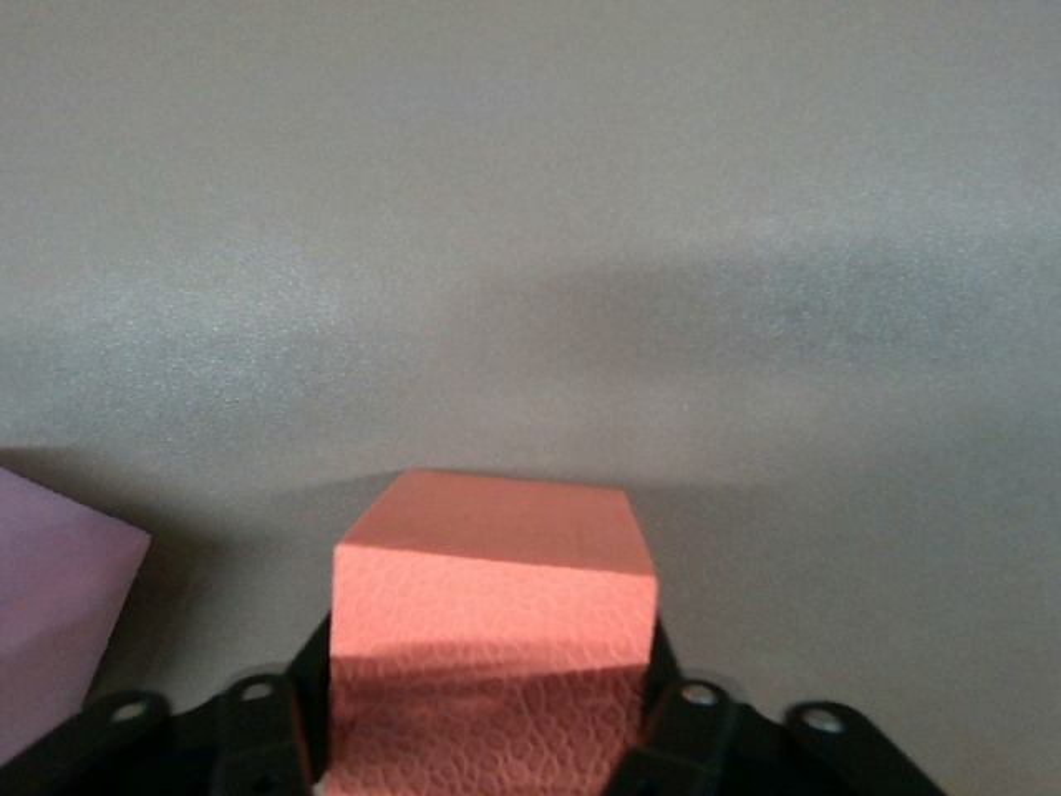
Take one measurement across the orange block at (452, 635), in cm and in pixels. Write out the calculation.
True span ~ 5.9 cm
Opposite edges: (332, 631), (650, 642)
Span in the image = sqrt((650 - 332)**2 + (642 - 631)**2) = 318 px
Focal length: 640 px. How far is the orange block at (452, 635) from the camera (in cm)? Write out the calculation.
Distance from the camera = focal length * true span / span in the image = 640 * 5.9 / 318 = 11.9 cm
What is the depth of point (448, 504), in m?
0.149
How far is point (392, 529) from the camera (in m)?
0.128
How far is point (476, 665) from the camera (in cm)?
12.0
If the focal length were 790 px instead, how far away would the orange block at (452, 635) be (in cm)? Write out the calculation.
Distance from the camera = focal length * true span / span in the image = 790 * 5.9 / 318 = 14.7 cm
